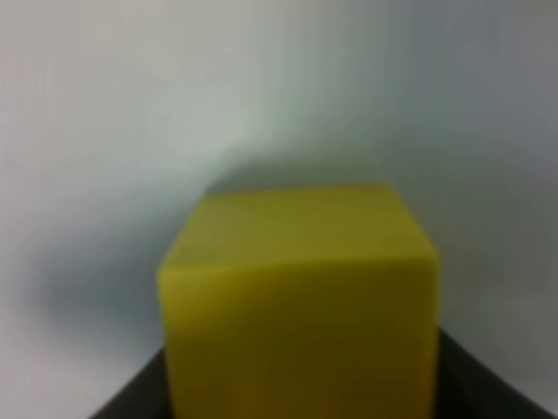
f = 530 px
| yellow block pixel | <302, 306> |
